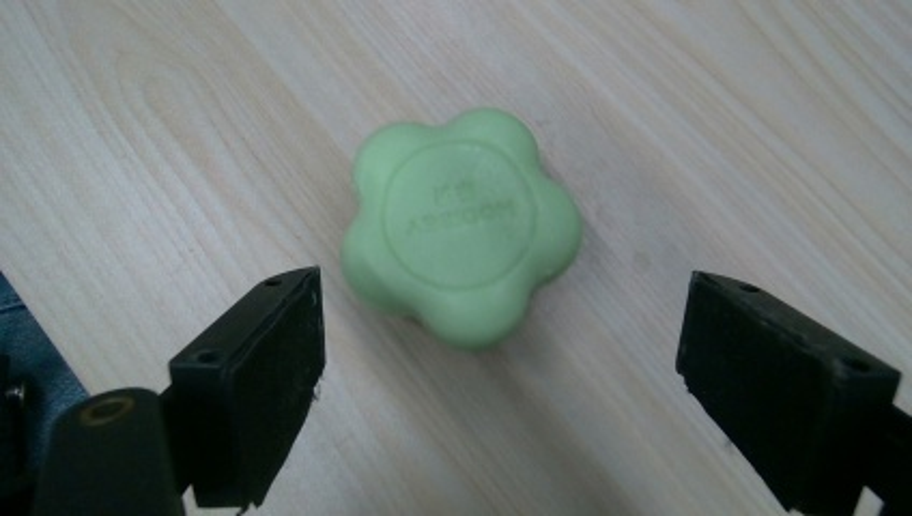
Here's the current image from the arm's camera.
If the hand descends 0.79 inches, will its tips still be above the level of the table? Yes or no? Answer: yes
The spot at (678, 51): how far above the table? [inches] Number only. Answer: 0.0
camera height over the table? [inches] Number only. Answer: 5.9
